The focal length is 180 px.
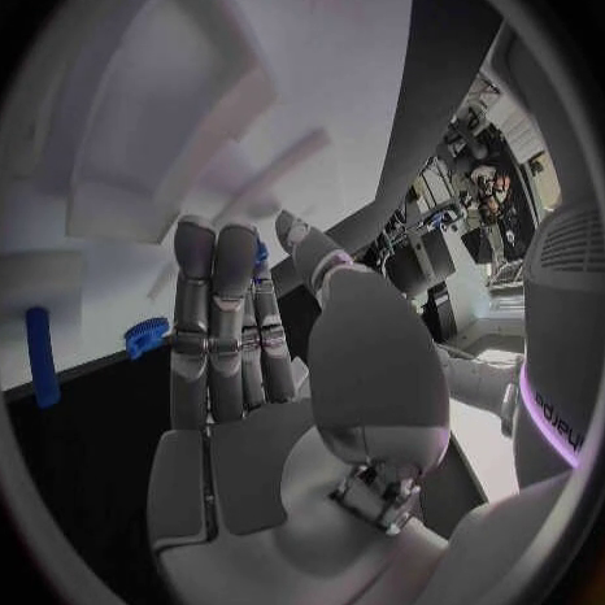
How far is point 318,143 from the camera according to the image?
8.5cm

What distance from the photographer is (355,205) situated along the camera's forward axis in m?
0.20

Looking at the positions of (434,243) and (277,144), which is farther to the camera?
(434,243)

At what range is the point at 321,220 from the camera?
0.19m

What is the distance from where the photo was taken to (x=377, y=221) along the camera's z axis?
0.36 metres

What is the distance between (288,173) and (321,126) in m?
0.03

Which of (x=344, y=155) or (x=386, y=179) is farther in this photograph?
(x=386, y=179)

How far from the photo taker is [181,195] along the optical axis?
0.07 meters

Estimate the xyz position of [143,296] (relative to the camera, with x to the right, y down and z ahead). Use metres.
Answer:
(-0.142, -0.004, 0.117)

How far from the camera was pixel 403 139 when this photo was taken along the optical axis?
0.373ft

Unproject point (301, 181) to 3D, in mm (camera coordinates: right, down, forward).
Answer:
(0, -67, 110)

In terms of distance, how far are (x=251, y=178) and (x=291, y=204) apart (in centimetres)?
5.0

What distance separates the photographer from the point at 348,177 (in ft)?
0.44

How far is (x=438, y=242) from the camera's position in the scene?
1027 mm

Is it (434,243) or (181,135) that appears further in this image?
(434,243)

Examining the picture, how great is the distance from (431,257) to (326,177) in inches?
52.21

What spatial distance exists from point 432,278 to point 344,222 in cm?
116.3

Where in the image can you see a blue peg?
(42, 356)
